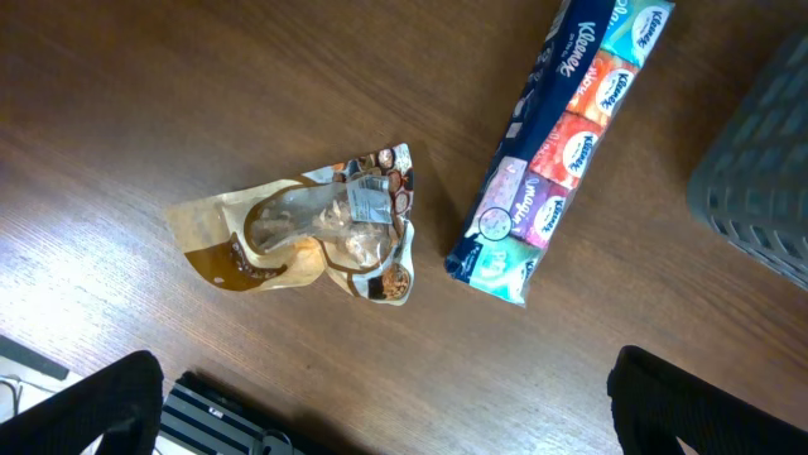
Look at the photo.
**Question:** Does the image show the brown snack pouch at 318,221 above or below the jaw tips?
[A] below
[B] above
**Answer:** [B]

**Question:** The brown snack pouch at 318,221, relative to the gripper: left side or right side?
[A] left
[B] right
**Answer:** [A]

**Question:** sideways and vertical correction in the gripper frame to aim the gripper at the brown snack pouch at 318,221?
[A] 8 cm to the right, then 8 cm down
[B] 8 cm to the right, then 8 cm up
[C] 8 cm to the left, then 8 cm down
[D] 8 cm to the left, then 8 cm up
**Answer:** [C]

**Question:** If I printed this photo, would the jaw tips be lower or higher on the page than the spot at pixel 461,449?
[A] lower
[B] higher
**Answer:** [B]

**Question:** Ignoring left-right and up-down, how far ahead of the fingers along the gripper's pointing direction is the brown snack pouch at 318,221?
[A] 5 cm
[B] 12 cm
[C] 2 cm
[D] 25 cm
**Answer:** [D]

